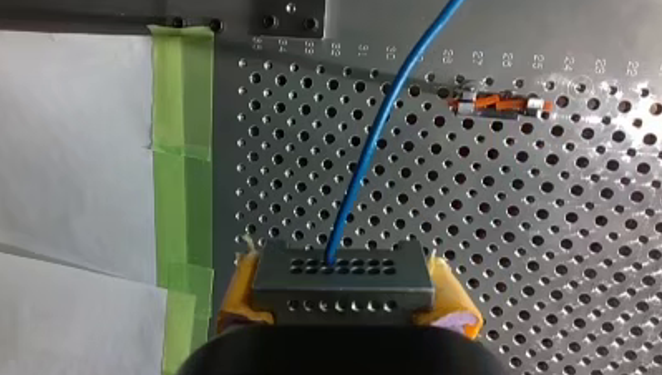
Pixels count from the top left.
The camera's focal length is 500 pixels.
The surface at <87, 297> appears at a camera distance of 45.9 centimetres.
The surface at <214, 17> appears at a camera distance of 37.9 centimetres.
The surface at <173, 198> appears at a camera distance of 41.7 centimetres.
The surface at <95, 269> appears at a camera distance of 44.8 centimetres.
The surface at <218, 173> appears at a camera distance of 40.4 centimetres.
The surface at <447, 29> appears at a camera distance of 34.9 centimetres.
